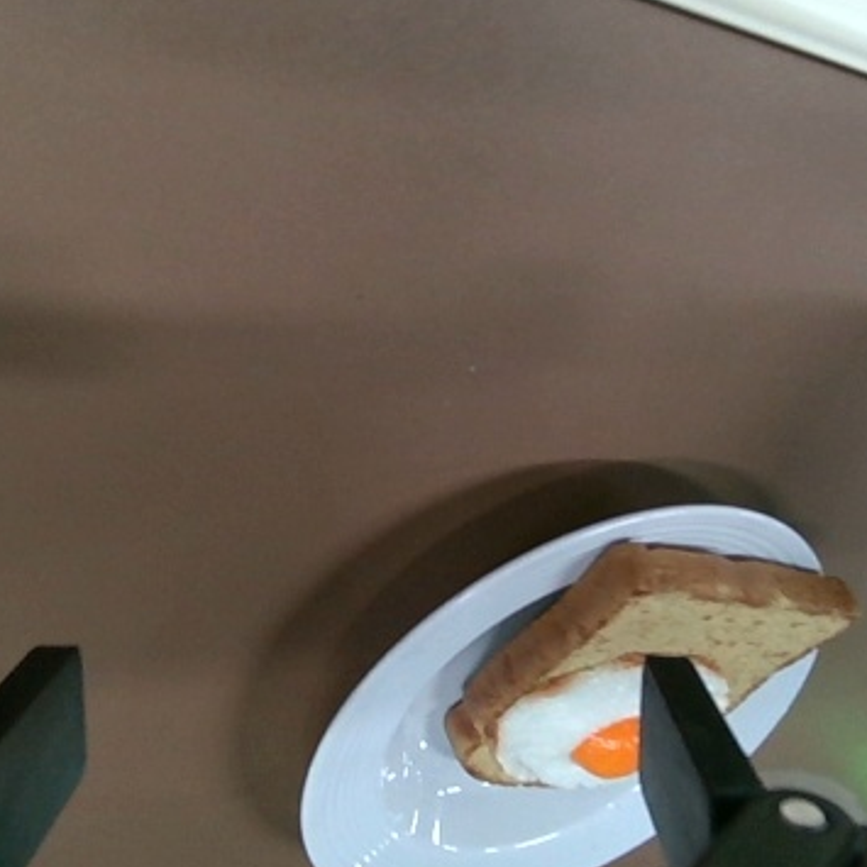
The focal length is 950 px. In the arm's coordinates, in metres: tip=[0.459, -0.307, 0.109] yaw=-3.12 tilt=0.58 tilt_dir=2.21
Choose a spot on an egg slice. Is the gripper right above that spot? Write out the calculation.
Egg slice: at (553, 733)
Spot straight below the gripper: (229, 368)
Gap right in the image ≈ 0.091 m
Gap up in the image ≈ -0.160 m
Image right, in the arm's axes = (cos(yaw), sin(yaw)) = (cos(-3.12), sin(-3.12)) = (-1.000, -0.022)
Image up, in the arm's axes = (-sin(yaw), cos(yaw)) = (0.022, -1.000)
Move = gap right × image right + gap up × image up = 0.091 × (-1.000, -0.022) + (-0.160) × (0.022, -1.000) = (-0.095, 0.158) m
New position = tip + move = (0.459, -0.307) + (-0.095, 0.158) = (0.364, -0.149) m
Length of the move = √((-0.095)² + 0.158²) = 0.184 m
Lined up (within 0.02 m)? 0.184 ≥ 0.02, so no
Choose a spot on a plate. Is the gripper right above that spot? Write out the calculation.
Plate: at (416, 829)
Spot straight below the gripper: (229, 368)
Gap right in the image ≈ 0.042 m
Gap up in the image ≈ -0.213 m
Image right, in the arm's axes = (cos(yaw), sin(yaw)) = (cos(-3.12), sin(-3.12)) = (-1.000, -0.022)
Image up, in the arm's axes = (-sin(yaw), cos(yaw)) = (0.022, -1.000)
Move = gap right × image right + gap up × image up = 0.042 × (-1.000, -0.022) + (-0.213) × (0.022, -1.000) = (-0.047, 0.212) m
New position = tip + move = (0.459, -0.307) + (-0.047, 0.212) = (0.412, -0.095) m
Length of the move = √((-0.047)² + 0.212²) = 0.217 m
Lined up (within 0.02 m)? 0.217 ≥ 0.02, so no
